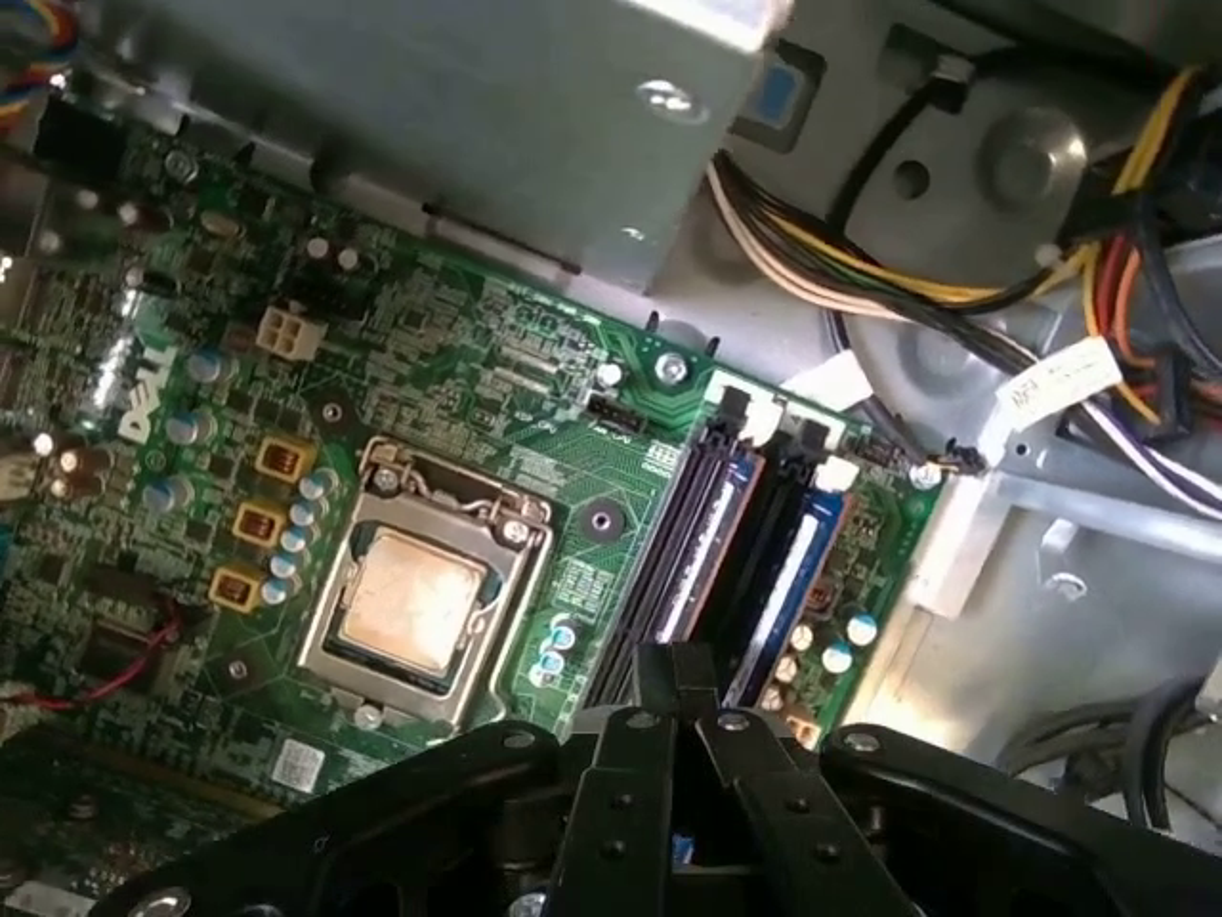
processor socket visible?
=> Yep.
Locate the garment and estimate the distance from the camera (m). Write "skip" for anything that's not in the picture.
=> skip
